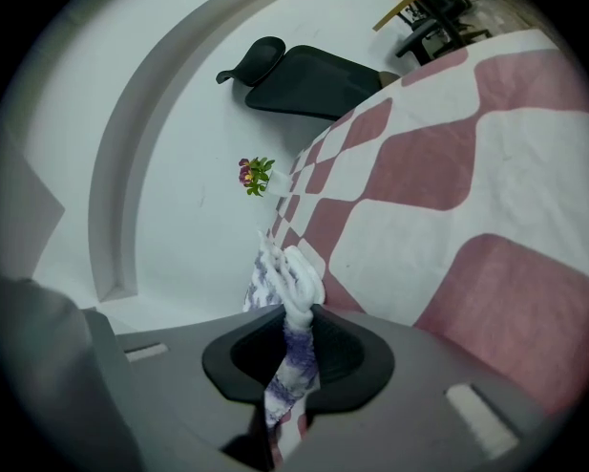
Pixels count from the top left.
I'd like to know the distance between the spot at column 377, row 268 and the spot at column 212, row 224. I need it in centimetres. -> The Euclidean distance from the spot at column 377, row 268 to the spot at column 212, row 224 measures 59.5 cm.
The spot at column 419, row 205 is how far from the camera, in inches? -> The camera sees the spot at column 419, row 205 at a depth of 2.6 in.
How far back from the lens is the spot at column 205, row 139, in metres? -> Along the camera's viewing axis, the spot at column 205, row 139 is 0.443 m out.
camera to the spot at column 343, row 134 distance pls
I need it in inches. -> Looking through the camera, the spot at column 343, row 134 is about 7.4 in away.
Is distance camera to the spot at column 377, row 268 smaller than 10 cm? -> yep
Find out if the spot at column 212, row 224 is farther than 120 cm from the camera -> nope
